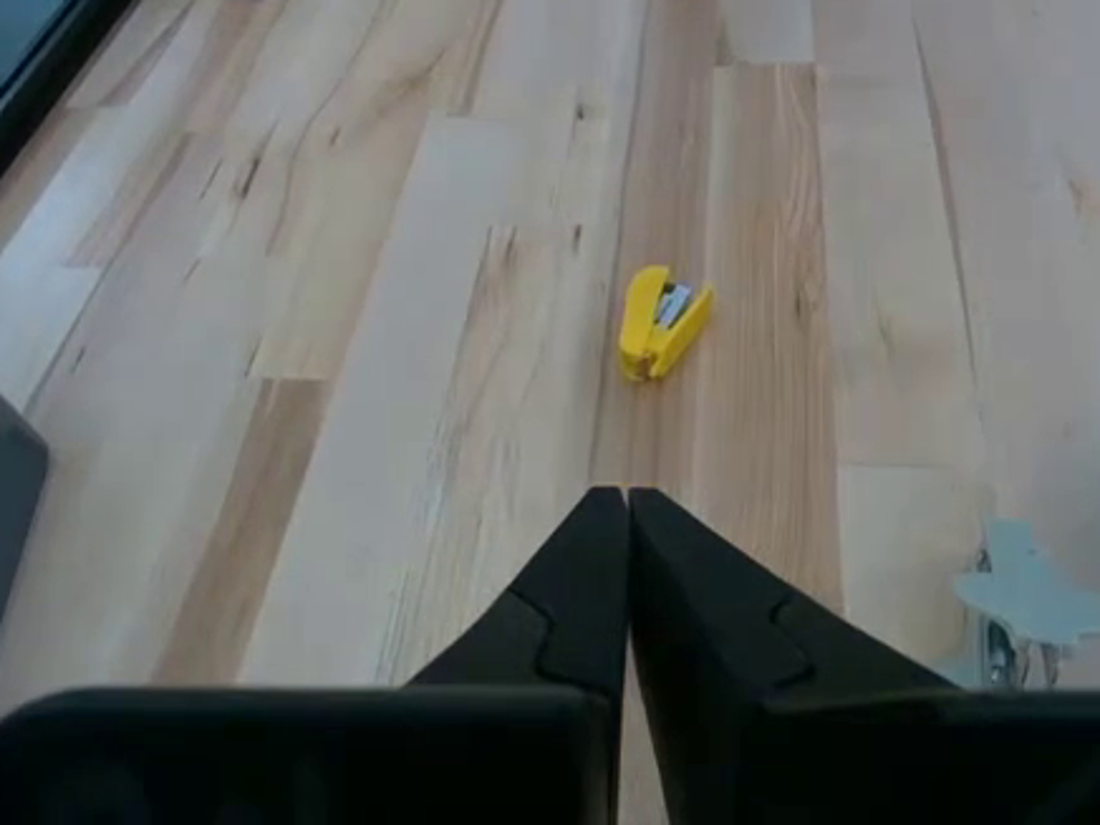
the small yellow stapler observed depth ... 28cm.
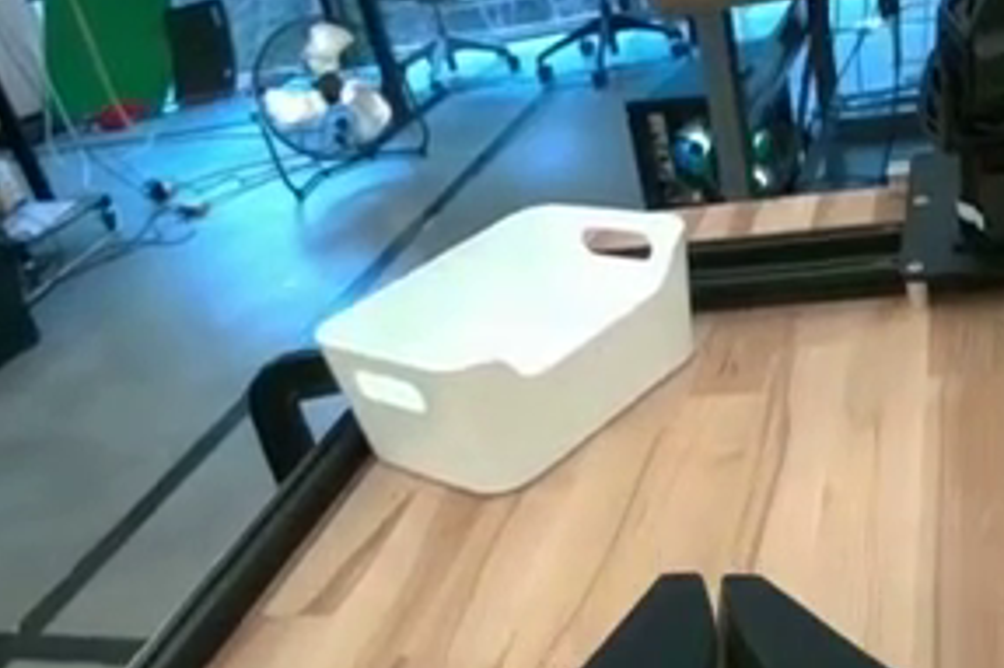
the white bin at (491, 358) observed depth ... 56cm.
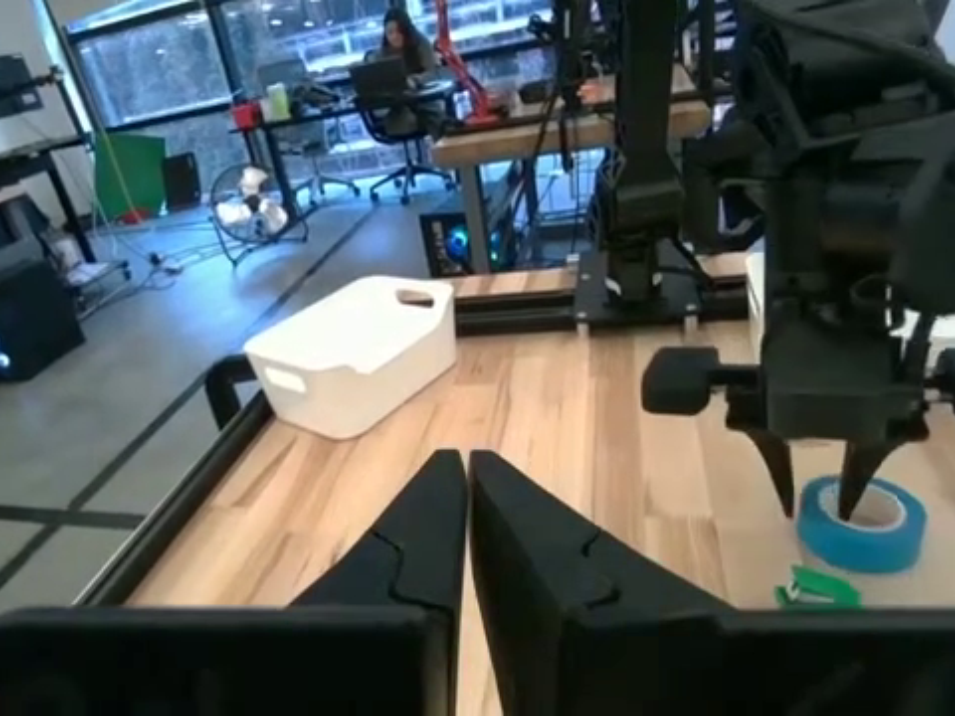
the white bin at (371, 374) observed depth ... 59cm.
